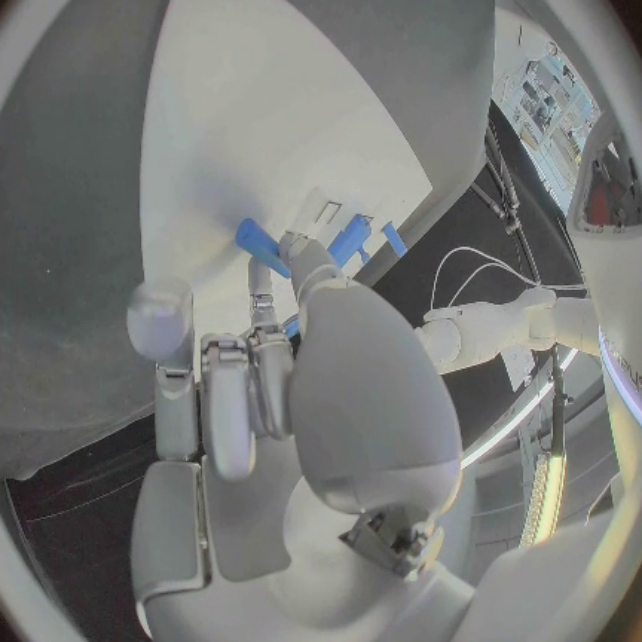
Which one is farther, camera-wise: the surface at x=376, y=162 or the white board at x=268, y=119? the surface at x=376, y=162
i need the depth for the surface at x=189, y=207 77 mm
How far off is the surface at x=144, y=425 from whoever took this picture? 585 mm
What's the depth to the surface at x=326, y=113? 83 mm
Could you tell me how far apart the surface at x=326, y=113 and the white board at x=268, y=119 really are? 34 mm
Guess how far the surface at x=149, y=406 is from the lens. 258 mm
